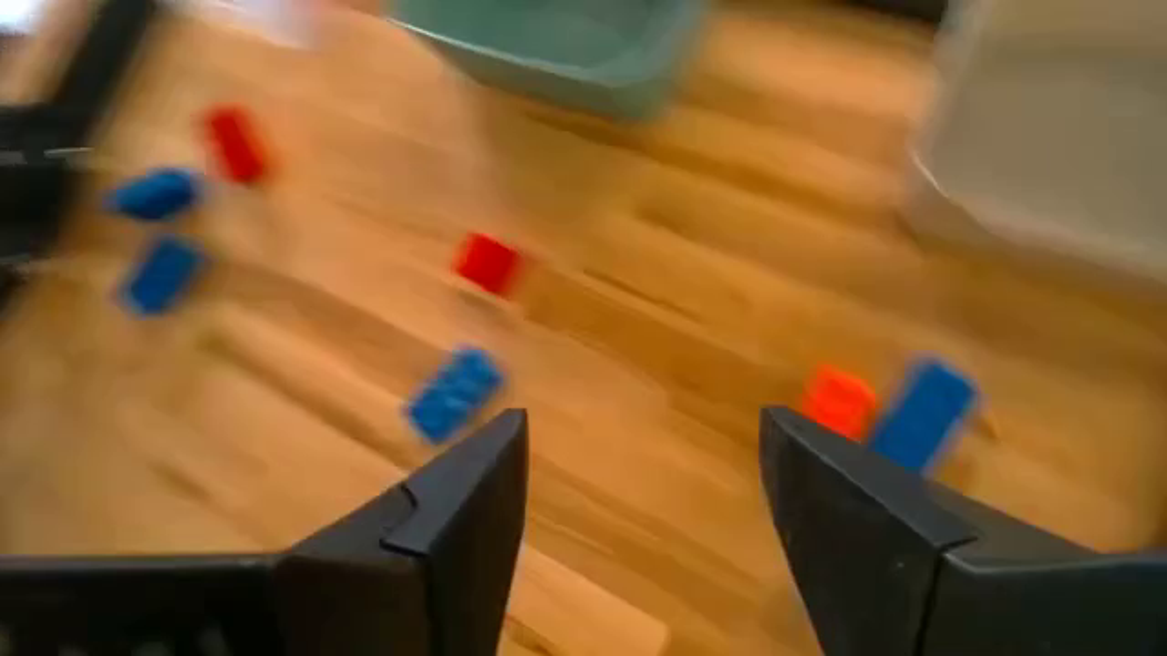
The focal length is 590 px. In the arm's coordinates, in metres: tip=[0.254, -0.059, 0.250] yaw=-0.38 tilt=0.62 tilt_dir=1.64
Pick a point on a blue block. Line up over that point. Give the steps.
Blue block: at (938, 394)
Where the gripper would land: (741, 440)
Error right in the picture ≈ 0.107 m
Error up in the picture ≈ 0.024 m
Picture right, in the arm's axes = (cos(yaw), sin(yaw)) = (cos(-0.38), sin(-0.38)) = (0.929, -0.371)
Picture up, in the arm's axes = (-sin(yaw), cos(yaw)) = (0.371, 0.929)
Move = error right × picture right + error up × picture up = 0.107 × (0.929, -0.371) + 0.024 × (0.371, 0.929) = (0.108, -0.017) m
Target = tip + move = (0.254, -0.059) + (0.108, -0.017) = (0.362, -0.076) m
Distance to move = √(0.108² + (-0.017)²) = 0.109 m
Already lined up (within 0.02 m)? 0.109 ≥ 0.02, so no
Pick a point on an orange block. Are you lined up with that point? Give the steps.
Orange block: at (841, 398)
Where the gripper would land: (741, 440)
Error right in the picture ≈ 0.058 m
Error up in the picture ≈ 0.023 m
Picture right, in the arm's axes = (cos(yaw), sin(yaw)) = (cos(-0.38), sin(-0.38)) = (0.929, -0.371)
Picture up, in the arm's axes = (-sin(yaw), cos(yaw)) = (0.371, 0.929)
Move = error right × picture right + error up × picture up = 0.058 × (0.929, -0.371) + 0.023 × (0.371, 0.929) = (0.062, 0.000) m
Target = tip + move = (0.254, -0.059) + (0.062, 0.000) = (0.316, -0.059) m
Distance to move = √(0.062² + 0.000²) = 0.062 m
Lined up (within 0.02 m)? 0.062 ≥ 0.02, so no
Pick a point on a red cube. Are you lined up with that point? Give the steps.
Red cube: at (487, 257)
Where the gripper would land: (741, 440)
Error right in the picture ≈ -0.162 m
Error up in the picture ≈ 0.124 m
Picture right, in the arm's axes = (cos(yaw), sin(yaw)) = (cos(-0.38), sin(-0.38)) = (0.929, -0.371)
Picture up, in the arm's axes = (-sin(yaw), cos(yaw)) = (0.371, 0.929)
Move = error right × picture right + error up × picture up = -0.162 × (0.929, -0.371) + 0.124 × (0.371, 0.929) = (-0.104, 0.175) m
Target = tip + move = (0.254, -0.059) + (-0.104, 0.175) = (0.150, 0.116) m
Distance to move = √((-0.104)² + 0.175²) = 0.204 m
Lined up (within 0.02 m)? 0.204 ≥ 0.02, so no
